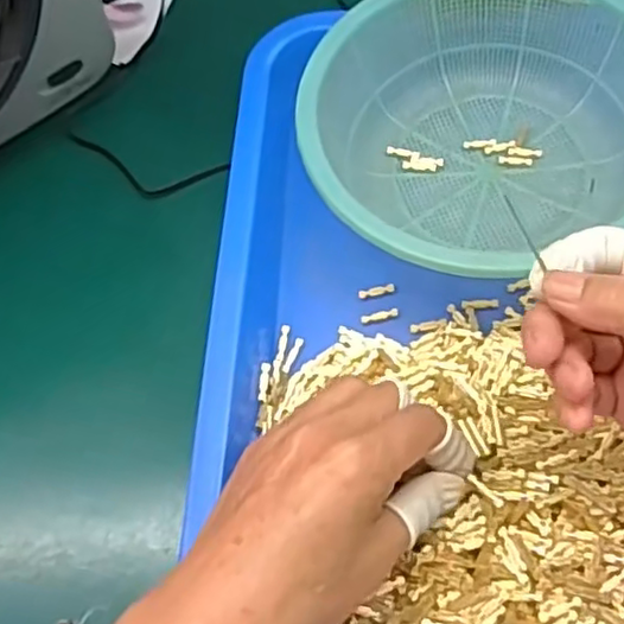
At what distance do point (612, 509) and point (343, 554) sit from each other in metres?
0.121

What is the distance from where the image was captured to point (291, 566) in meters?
0.253

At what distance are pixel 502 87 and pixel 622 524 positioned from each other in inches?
9.89

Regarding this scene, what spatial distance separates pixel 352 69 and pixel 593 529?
254 mm

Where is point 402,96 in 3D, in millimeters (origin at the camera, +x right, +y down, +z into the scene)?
(53, -125, 424)

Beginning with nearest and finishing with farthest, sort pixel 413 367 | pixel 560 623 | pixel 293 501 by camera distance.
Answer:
pixel 293 501 < pixel 560 623 < pixel 413 367

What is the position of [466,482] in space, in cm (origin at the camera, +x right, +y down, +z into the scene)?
(6.5, 7.1, 31.2)

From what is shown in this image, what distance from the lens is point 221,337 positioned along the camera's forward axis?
1.141 feet

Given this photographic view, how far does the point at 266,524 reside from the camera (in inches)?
10.29

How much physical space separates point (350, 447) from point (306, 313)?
0.426ft

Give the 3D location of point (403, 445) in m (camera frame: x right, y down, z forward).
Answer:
(0.034, 0.048, 0.274)

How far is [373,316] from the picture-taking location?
1.225 feet

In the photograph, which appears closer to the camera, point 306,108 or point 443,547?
point 443,547

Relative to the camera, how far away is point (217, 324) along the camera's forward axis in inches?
13.80

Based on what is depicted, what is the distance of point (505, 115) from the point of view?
0.418m

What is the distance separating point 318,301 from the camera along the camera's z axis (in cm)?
38.7

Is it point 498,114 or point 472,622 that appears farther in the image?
point 498,114

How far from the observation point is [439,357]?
1.157 ft

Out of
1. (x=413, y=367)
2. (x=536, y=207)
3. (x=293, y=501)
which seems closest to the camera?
(x=293, y=501)

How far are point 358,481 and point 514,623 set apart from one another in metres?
0.097

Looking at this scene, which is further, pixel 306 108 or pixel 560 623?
pixel 306 108

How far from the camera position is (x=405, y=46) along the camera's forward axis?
41.0 centimetres

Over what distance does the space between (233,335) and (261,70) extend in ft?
0.524
